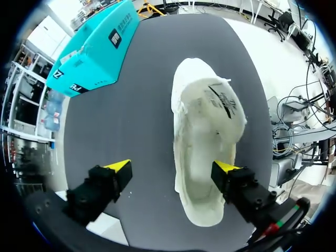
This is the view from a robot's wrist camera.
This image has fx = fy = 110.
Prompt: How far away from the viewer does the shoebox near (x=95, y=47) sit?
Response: The distance from the camera to the shoebox near (x=95, y=47) is 16.4 cm.

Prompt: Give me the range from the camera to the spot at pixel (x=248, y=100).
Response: Relative to the camera, the spot at pixel (x=248, y=100) sits at a depth of 21.4 cm.

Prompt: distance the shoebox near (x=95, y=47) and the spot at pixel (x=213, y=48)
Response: Measured in 3D, the distance from the shoebox near (x=95, y=47) to the spot at pixel (x=213, y=48) is 31.9 cm.

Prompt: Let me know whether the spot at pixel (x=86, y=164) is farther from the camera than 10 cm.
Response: Yes

